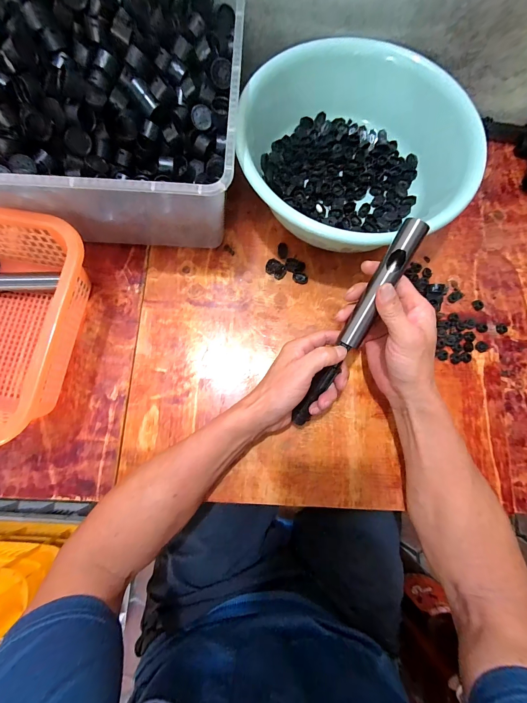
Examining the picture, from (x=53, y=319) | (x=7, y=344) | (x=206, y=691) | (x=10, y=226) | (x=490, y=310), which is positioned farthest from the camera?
(x=490, y=310)

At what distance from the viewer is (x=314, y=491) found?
359mm

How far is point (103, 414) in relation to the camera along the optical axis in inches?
14.57

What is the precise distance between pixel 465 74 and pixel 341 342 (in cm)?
45.5

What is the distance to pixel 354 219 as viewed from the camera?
421 mm

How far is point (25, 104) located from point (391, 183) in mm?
468

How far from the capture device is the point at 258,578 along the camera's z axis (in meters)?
0.42

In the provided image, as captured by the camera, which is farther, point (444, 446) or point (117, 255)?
point (117, 255)

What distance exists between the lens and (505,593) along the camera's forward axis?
0.28m

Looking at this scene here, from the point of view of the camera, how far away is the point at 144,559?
0.993ft

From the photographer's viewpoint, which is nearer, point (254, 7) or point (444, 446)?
point (444, 446)

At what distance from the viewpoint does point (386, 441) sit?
37.4 cm

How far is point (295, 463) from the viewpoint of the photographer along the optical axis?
0.36m

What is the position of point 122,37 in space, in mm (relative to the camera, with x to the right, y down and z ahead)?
(-152, -338, 310)

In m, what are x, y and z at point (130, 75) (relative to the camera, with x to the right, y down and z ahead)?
(-0.151, -0.313, 0.326)

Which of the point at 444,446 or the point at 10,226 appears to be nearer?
the point at 444,446

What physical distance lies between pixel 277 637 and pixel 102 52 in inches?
25.99

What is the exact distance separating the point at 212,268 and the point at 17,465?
1.152 feet

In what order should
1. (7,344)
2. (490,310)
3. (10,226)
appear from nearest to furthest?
(10,226) → (7,344) → (490,310)

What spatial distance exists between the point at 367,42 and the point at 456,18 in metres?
0.11

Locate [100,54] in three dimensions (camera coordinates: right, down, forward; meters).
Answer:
(-0.174, -0.318, 0.308)

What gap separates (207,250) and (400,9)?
37.8 centimetres

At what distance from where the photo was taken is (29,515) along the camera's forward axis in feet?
2.30
